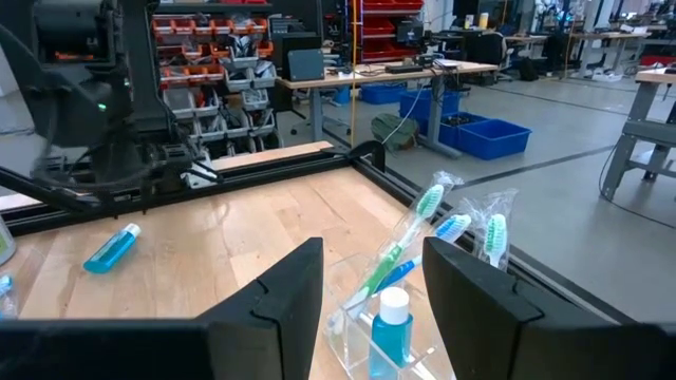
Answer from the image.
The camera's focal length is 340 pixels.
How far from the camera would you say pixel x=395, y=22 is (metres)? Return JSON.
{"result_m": 4.289}
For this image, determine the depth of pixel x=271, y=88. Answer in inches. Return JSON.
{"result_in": 88.0}
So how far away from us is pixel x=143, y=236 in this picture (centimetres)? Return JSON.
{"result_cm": 52.3}
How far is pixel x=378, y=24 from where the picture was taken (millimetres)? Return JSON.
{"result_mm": 4147}
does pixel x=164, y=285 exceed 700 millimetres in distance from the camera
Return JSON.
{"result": false}
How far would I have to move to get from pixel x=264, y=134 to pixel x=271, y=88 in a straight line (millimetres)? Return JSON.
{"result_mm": 306}
